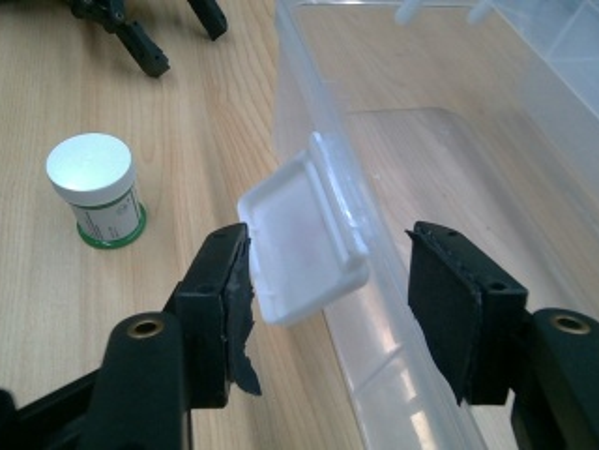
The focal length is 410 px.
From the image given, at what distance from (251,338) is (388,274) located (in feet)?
0.395

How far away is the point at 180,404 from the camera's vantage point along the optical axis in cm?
5.3

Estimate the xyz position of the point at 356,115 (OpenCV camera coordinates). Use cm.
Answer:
(4.8, -9.1, 34.0)

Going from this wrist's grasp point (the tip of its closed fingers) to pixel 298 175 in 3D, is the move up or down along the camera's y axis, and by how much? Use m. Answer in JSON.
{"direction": "up", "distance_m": 0.031}

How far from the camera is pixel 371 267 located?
143 mm

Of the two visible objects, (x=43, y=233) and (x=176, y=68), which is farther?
(x=176, y=68)

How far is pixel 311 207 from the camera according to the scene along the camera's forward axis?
16.7 centimetres

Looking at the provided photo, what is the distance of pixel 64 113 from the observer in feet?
0.969

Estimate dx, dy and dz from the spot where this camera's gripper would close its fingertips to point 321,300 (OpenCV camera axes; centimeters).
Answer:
(0.0, 2.0, 4.4)

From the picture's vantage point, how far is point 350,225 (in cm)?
14.6

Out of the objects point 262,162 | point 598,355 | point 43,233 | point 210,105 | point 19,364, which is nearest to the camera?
point 598,355

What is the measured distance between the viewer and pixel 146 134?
11.60 inches

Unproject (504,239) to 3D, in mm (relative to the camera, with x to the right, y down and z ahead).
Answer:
(143, 10, 284)

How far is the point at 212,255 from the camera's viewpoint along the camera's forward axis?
87 millimetres

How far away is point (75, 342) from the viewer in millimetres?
204

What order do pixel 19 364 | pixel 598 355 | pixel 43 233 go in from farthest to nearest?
pixel 43 233
pixel 19 364
pixel 598 355

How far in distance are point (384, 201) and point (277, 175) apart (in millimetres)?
122

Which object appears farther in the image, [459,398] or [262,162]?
[262,162]

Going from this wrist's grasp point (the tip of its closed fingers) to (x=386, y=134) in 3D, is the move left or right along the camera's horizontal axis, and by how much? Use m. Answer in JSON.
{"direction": "right", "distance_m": 0.063}

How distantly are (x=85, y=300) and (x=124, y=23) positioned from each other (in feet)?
0.674

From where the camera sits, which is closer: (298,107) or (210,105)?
(298,107)

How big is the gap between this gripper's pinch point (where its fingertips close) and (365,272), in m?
0.037

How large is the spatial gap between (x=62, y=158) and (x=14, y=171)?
0.087m

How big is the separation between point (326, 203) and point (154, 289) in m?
0.123

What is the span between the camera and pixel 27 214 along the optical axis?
243 mm

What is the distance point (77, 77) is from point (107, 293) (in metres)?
0.196

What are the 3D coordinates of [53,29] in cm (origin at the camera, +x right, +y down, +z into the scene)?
(-21.6, -17.2, 35.2)
